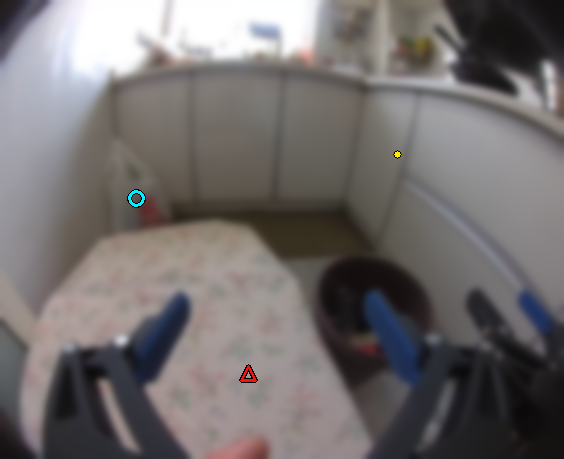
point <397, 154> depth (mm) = 722
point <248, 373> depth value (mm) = 276
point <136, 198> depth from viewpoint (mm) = 772
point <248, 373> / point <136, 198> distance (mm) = 830
